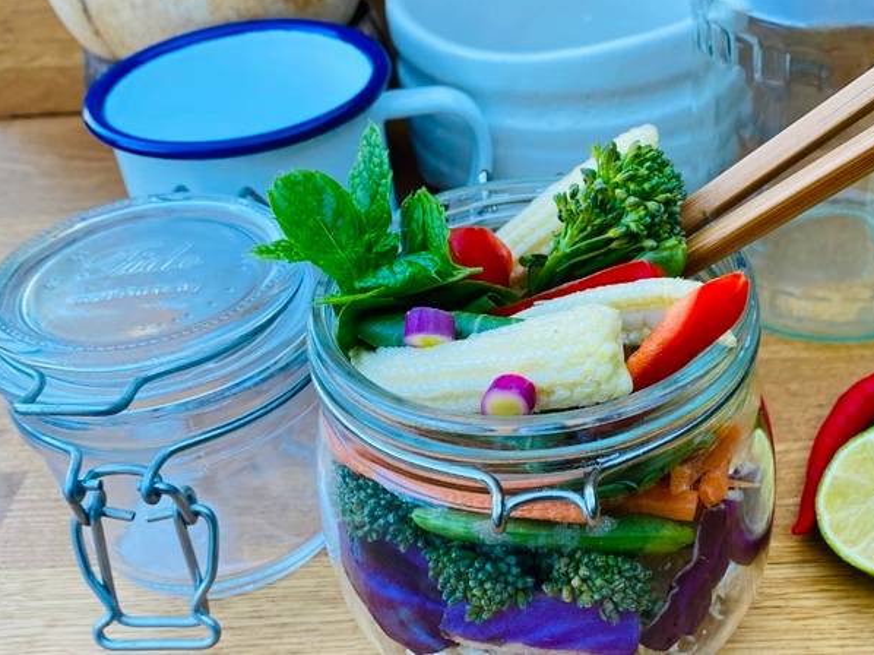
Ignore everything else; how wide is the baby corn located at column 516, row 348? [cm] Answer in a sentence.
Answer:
The breadth of the baby corn located at column 516, row 348 is about 1.8 centimeters.
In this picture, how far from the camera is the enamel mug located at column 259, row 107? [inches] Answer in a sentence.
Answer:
The z-distance from the camera to the enamel mug located at column 259, row 107 is 20.5 inches.
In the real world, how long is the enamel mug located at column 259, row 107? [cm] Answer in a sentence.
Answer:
The overall length of the enamel mug located at column 259, row 107 works out to 12.3 centimeters.
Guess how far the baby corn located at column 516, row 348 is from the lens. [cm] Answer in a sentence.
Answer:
In this image, the depth of the baby corn located at column 516, row 348 is roughly 32.4 centimeters.
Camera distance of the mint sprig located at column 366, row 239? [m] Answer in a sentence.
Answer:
In this image, the depth of the mint sprig located at column 366, row 239 is roughly 0.341 meters.
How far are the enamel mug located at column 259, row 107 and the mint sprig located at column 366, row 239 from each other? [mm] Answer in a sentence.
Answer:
Measured point to point, the enamel mug located at column 259, row 107 and the mint sprig located at column 366, row 239 are 195 millimeters apart.
